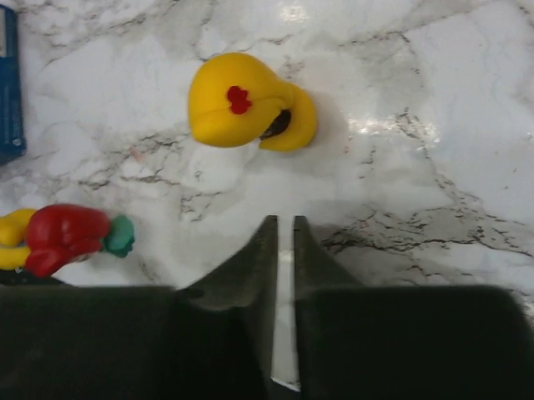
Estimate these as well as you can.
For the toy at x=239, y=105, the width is 3.0 cm.
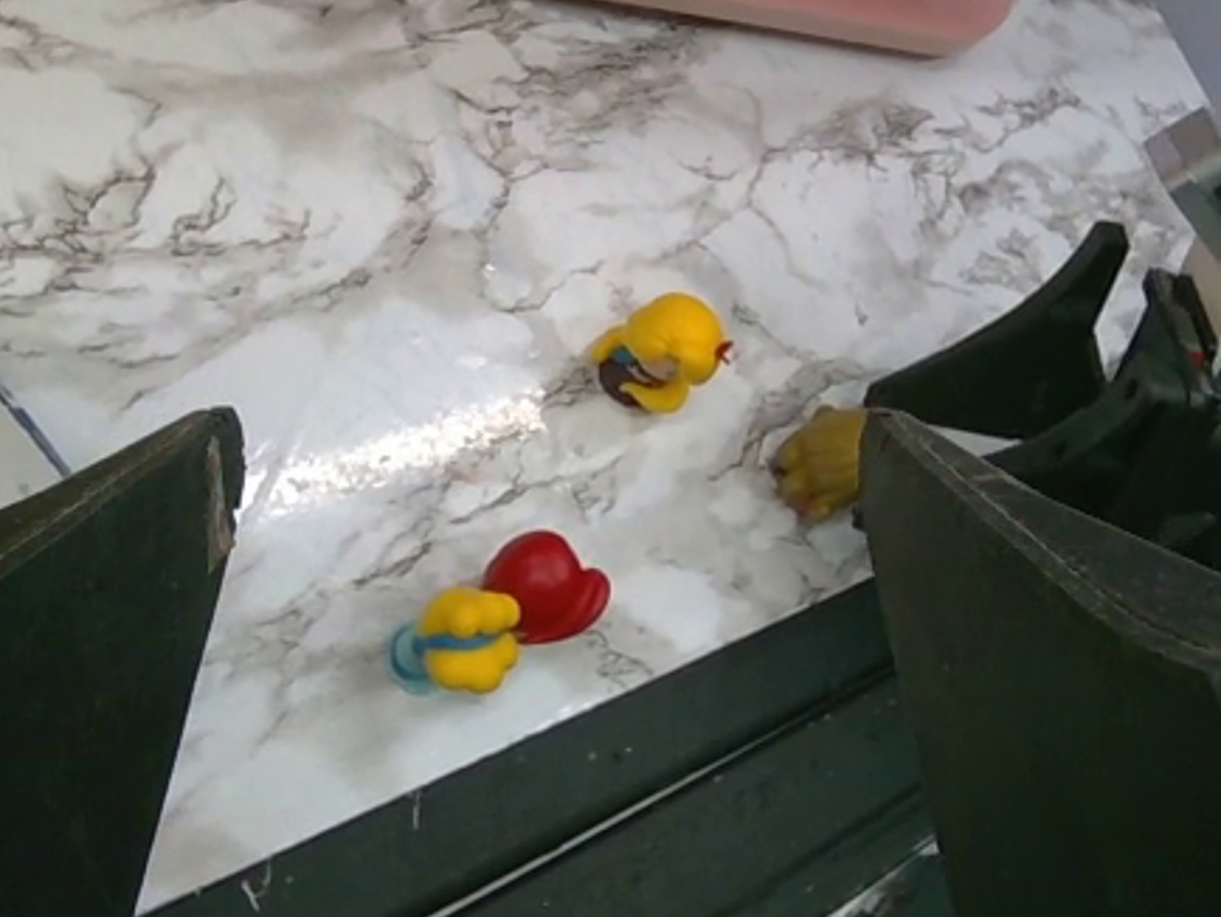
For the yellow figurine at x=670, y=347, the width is 3.3 cm.
